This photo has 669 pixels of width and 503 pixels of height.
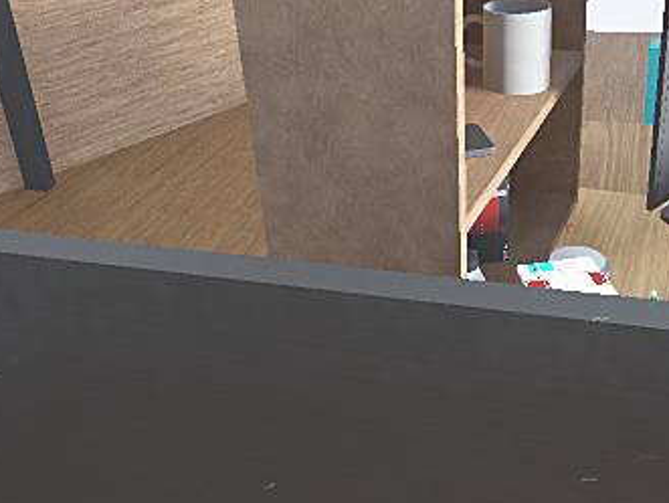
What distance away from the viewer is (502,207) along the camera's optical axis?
1029 mm

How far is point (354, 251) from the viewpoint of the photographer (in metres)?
0.773

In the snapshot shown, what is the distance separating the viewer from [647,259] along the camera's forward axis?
1.071 meters

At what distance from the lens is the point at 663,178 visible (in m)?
0.958

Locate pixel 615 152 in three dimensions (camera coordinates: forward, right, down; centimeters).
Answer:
(136.6, 47.2, -16.5)

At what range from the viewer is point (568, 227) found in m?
1.152

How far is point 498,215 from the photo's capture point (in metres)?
1.034

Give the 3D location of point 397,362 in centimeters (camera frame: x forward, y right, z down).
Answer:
(36.7, 2.7, 4.8)

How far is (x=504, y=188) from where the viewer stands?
40.01 inches

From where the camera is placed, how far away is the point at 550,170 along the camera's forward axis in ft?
3.962

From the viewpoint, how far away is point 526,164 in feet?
4.005
